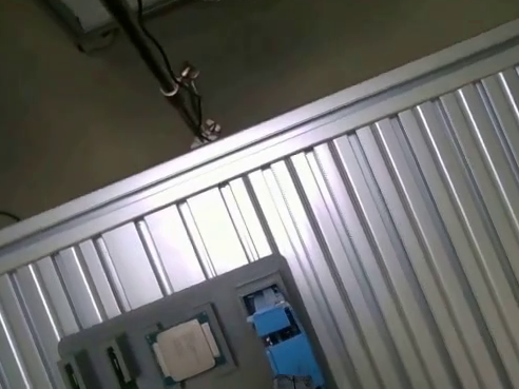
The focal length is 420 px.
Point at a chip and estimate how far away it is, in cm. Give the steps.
Position in the image: (184, 349)
Edges: (157, 361), (214, 338)
Size in the image = √((214 − 157)² + (361 − 338)²) = 61 px
Actual size ≈ 4.9 cm
Depth = focal length × actual size ÷ size in the image = 420 × 4.9 ÷ 61 = 33.7 cm
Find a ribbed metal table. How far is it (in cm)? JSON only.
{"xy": [428, 232], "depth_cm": 35.4}
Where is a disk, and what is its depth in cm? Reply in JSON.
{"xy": [283, 335], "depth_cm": 19.8}
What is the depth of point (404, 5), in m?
1.210
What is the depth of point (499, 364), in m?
0.348
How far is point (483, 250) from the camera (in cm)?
35.3
